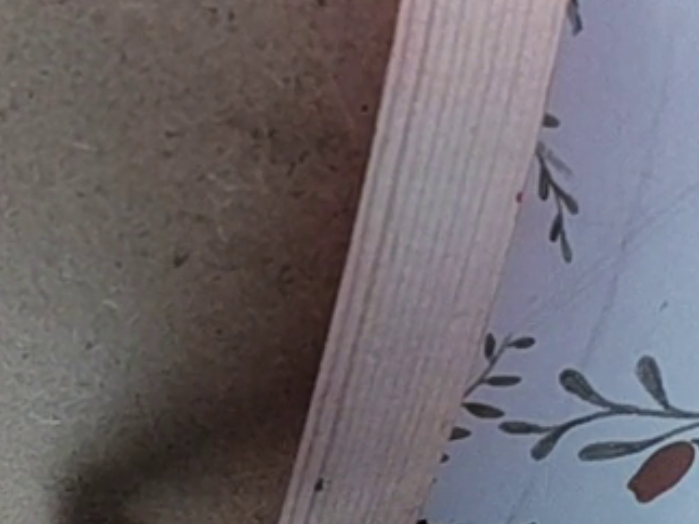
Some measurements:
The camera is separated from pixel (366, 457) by 0.084 m.
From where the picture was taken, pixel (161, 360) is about 0.094 m away.
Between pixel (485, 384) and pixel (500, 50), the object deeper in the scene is pixel (485, 384).
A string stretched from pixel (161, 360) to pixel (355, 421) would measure 0.028 m.
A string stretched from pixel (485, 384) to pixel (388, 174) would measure 0.036 m.
